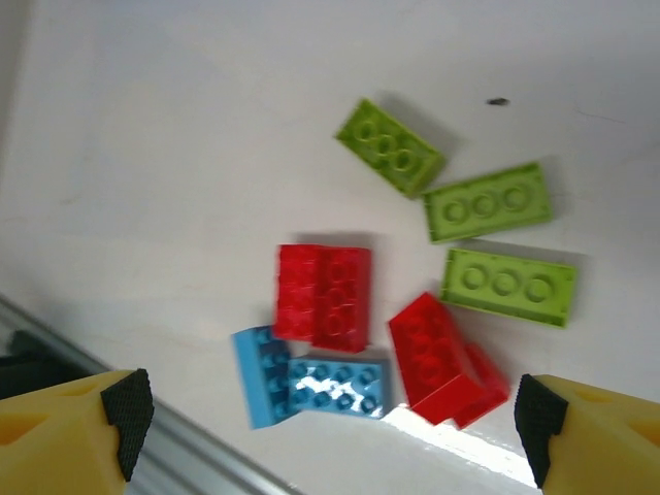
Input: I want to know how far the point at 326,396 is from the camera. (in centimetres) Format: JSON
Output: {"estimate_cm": 24.9}
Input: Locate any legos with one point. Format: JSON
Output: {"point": [322, 297]}
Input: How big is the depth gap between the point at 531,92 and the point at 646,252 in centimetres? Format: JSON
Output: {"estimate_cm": 3.1}
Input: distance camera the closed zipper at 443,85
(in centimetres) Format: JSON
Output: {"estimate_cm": null}
